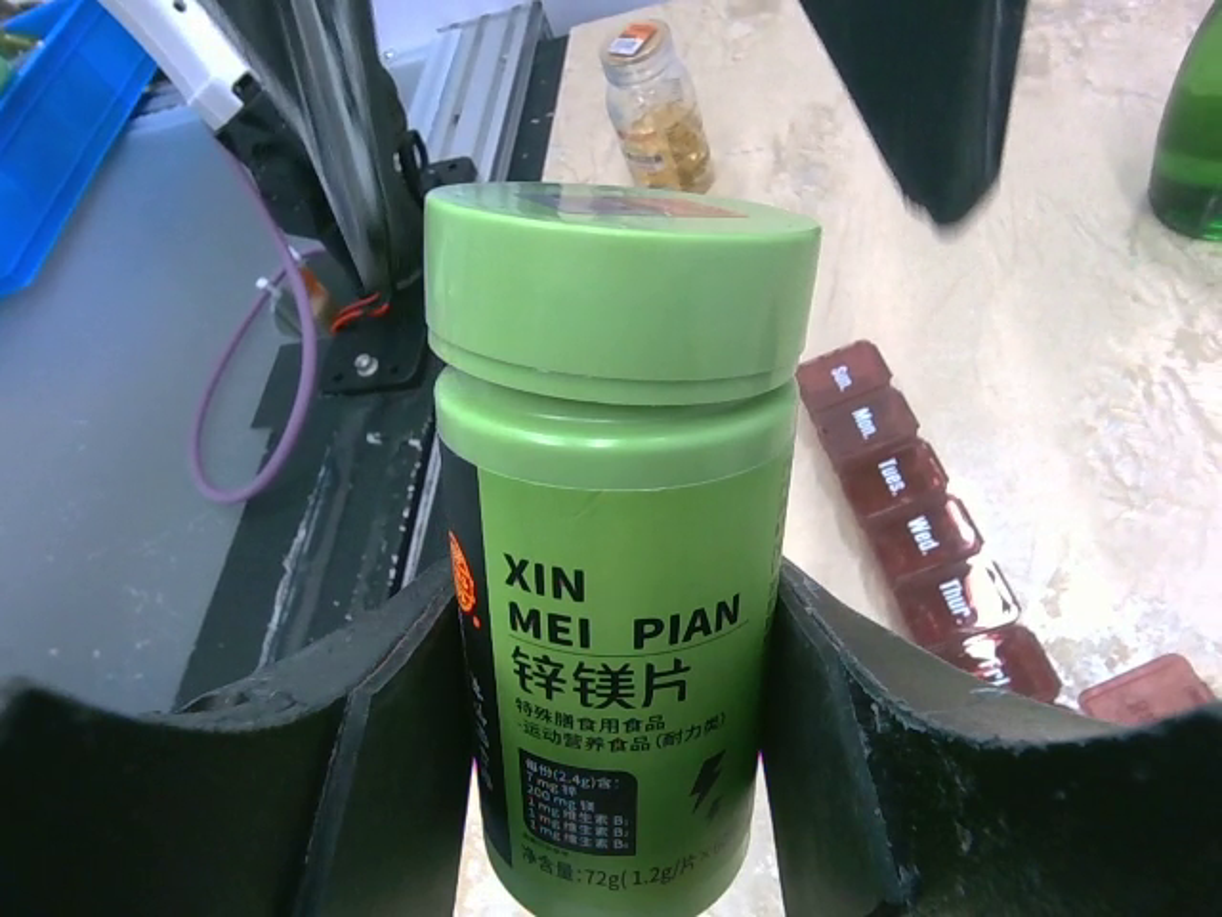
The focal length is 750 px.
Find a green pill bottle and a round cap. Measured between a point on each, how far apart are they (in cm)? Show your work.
Green pill bottle: pixel (617, 329), depth ≈ 7.6 cm
Round cap: pixel (566, 291), depth ≈ 7.5 cm
Difference in the image plane ≈ 0.6 cm
Depth difference = 7.6 − 7.5 = 0.1 cm
Total distance = √(difference in the image plane² + depth difference²) = √(0.6² + 0.1²) = 0.6 cm
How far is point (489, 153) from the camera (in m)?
0.546
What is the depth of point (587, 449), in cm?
8.2
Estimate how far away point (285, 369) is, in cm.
48.5
